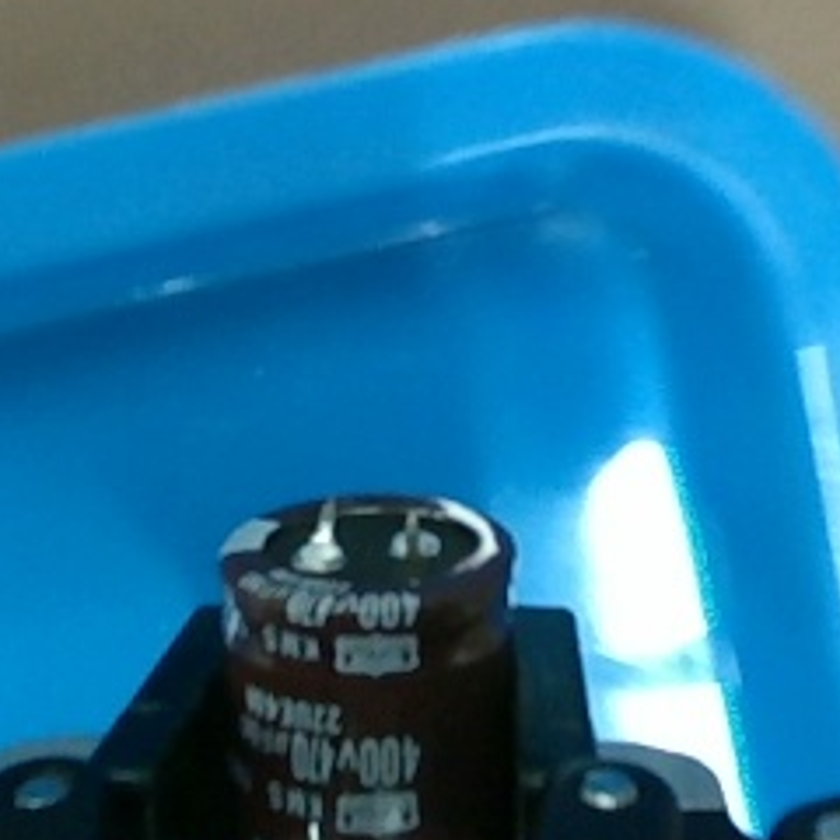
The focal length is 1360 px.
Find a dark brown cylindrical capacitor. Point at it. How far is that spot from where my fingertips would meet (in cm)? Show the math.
Where the fingertips would meet: pixel (374, 733), depth ≈ 16.4 cm
Dark brown cylindrical capacitor: pixel (365, 607), depth ≈ 12.3 cm
Forward = object depth - fingertip depth = 12.3 - 16.4 = -4.1 cm
Right of the fingertips ≈ 0.2 cm
Down from the fingertips ≈ -2.7 cm
Distance = sqrt(forward^2 + right^2 + down^2) = sqrt((-4.1)^2 + 0.2^2 + (-2.7)^2) = 4.9 cm
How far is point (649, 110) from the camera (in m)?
0.15
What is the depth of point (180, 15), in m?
0.18
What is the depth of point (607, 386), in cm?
18.6
